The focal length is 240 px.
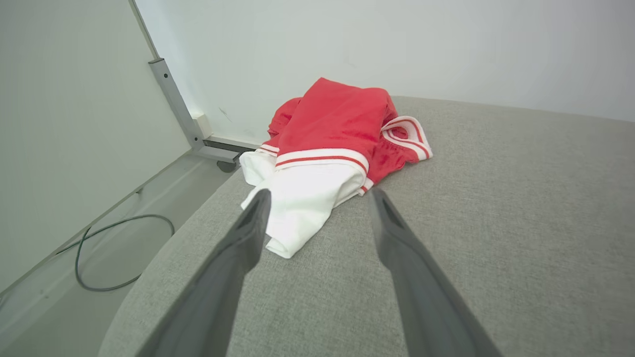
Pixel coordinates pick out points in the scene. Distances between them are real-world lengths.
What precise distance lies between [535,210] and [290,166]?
21.8 cm

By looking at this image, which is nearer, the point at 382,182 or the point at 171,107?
the point at 382,182

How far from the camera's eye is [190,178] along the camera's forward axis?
853mm

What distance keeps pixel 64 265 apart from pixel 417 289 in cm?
90.4

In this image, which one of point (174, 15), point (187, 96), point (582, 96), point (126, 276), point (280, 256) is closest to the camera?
point (280, 256)

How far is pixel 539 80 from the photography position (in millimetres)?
451

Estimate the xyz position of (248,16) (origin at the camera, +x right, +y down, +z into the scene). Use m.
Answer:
(-0.178, -0.442, 0.596)

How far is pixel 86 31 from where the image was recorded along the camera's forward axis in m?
0.524

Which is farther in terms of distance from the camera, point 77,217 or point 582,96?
point 77,217

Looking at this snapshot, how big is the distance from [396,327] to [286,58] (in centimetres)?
65.5

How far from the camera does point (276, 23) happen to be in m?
0.581

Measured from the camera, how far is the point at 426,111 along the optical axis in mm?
350

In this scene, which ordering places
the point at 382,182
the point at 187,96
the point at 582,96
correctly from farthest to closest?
the point at 187,96
the point at 582,96
the point at 382,182

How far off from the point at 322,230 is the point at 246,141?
0.734 meters

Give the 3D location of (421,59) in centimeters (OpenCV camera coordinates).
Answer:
(22.3, -28.3, 51.0)

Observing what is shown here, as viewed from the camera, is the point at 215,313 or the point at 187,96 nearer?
the point at 215,313

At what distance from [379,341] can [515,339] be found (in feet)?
0.267

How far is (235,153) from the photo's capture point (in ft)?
2.685

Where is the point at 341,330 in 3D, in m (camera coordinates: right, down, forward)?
(0.015, 0.093, 0.157)

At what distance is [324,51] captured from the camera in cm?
57.9

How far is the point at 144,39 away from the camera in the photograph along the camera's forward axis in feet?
2.100

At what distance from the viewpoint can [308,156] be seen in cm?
23.3
